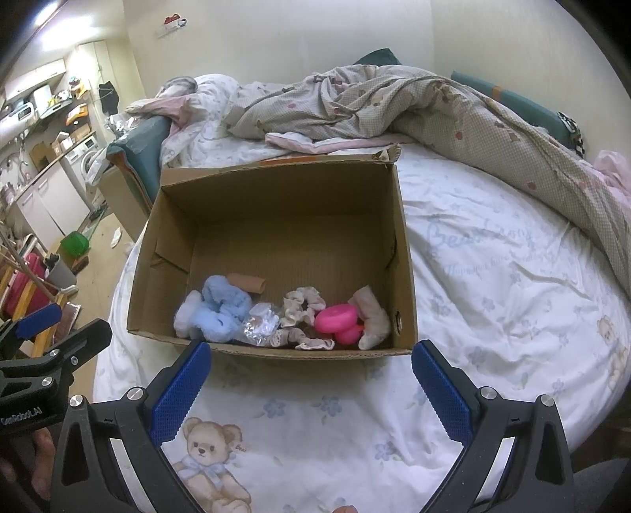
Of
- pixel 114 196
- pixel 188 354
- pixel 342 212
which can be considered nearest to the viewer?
pixel 188 354

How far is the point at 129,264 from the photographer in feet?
1.31

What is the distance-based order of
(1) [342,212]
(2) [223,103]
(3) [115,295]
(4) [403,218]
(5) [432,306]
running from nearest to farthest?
(4) [403,218] < (5) [432,306] < (1) [342,212] < (3) [115,295] < (2) [223,103]

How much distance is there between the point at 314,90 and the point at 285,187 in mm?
677

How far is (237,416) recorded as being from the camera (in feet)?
0.73

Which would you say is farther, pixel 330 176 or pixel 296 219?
pixel 296 219

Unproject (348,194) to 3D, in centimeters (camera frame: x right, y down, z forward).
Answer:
(4.2, -9.5, 27.9)

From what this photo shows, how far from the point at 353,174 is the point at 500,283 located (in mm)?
255

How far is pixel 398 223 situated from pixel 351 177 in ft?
0.26

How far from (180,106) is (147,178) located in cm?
26.0

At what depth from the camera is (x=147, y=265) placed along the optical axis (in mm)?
238

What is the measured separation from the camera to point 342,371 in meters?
0.25

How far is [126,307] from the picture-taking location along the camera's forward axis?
0.33m

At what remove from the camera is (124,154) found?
1.355 ft

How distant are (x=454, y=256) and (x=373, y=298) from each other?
0.16m

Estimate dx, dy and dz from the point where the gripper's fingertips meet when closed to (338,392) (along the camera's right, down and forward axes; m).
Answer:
(0.025, 0.088, 0.105)

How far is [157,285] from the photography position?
257mm

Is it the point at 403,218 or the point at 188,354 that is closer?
the point at 188,354

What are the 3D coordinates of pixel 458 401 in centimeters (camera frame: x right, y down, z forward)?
(4.9, 4.3, 6.2)

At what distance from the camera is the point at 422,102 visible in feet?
1.61

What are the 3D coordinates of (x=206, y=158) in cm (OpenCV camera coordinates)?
(-35.1, -37.8, 67.8)

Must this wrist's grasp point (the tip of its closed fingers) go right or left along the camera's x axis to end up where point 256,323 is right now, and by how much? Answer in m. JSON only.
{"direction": "left", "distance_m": 0.061}

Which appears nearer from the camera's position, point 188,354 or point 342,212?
point 188,354

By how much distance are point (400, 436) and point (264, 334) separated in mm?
177

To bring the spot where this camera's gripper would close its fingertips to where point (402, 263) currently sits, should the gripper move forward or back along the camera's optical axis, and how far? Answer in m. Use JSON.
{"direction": "forward", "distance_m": 0.076}

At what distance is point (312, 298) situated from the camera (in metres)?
0.28

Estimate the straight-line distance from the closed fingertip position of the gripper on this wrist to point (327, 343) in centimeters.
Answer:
11.7
